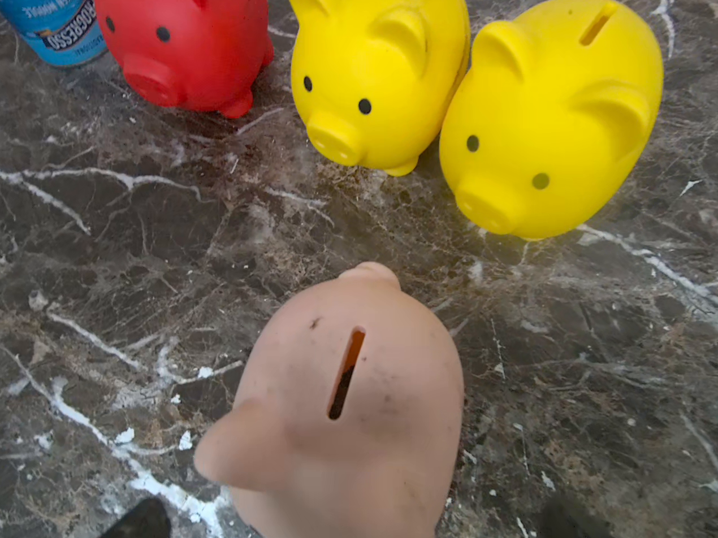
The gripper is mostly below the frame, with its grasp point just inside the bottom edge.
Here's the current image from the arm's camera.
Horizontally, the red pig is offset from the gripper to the left.
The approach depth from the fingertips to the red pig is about 206 mm.
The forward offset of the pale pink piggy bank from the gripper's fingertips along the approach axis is 30 mm.
